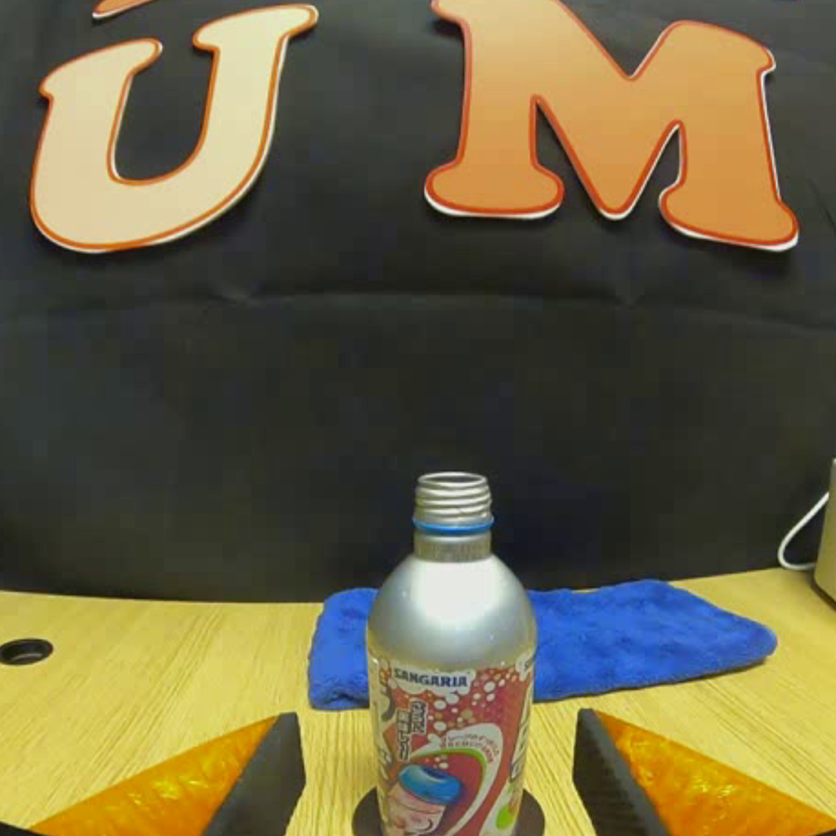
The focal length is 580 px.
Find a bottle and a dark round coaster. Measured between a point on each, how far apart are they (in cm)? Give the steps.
Bottle: pixel (454, 631), depth ≈ 16.8 cm
Dark round coaster: pixel (365, 813), depth ≈ 24.0 cm
Gap across the image ≈ 13.8 cm
Depth gap = 24.0 − 16.8 = 7.2 cm
Straight-line distance = √(gap across the image² + depth gap²) = √(13.8² + 7.2²) = 15.6 cm
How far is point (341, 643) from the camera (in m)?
0.40
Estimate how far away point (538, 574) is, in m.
0.53
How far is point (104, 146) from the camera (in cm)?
40.5
